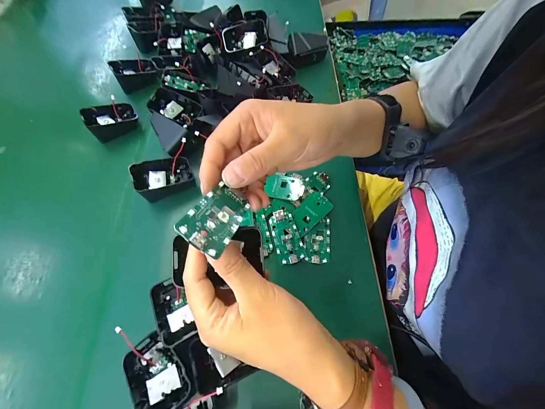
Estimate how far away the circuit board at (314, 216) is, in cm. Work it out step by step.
Endpoints: (296, 226), (327, 198)
True size ≈ 5.1 cm
Apparent size = √((327 - 296)² + (226 - 198)²) = 42 px
Focal length ≈ 260 px
Depth = focal length · true size / apparent size = 260 · 5.1 / 42 = 31.6 cm
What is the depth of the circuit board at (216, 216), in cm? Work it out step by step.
Endpoints: (233, 189), (194, 246)
True size ≈ 4.6 cm
Apparent size = √((233 - 194)² + (246 - 189)²) = 69 px
Depth = focal length · true size / apparent size = 260 · 4.6 / 69 = 17.3 cm
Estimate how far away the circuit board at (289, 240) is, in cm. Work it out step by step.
Endpoints: (275, 211), (295, 263)
True size ≈ 6.6 cm
Apparent size = √((295 - 275)² + (263 - 211)²) = 56 px
Depth = focal length · true size / apparent size = 260 · 6.6 / 56 = 30.6 cm
